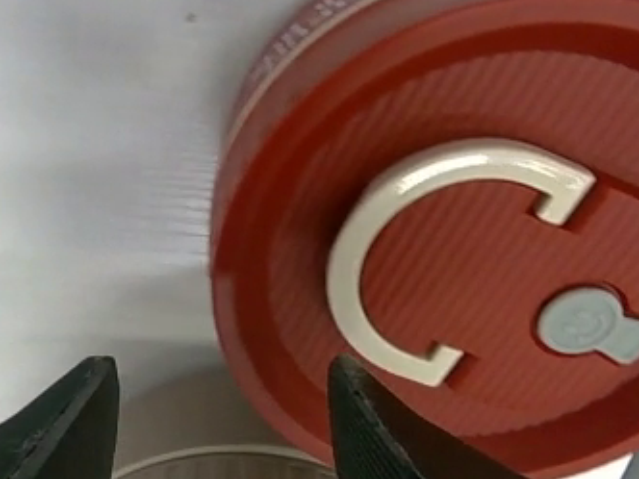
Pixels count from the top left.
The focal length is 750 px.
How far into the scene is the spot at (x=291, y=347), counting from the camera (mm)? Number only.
163
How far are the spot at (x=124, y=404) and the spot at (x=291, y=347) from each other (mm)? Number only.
98
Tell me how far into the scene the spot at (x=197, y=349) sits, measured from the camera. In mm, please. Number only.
231
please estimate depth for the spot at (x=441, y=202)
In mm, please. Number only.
142
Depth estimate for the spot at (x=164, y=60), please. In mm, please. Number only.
185
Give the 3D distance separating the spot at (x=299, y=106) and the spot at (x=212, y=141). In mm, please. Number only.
71
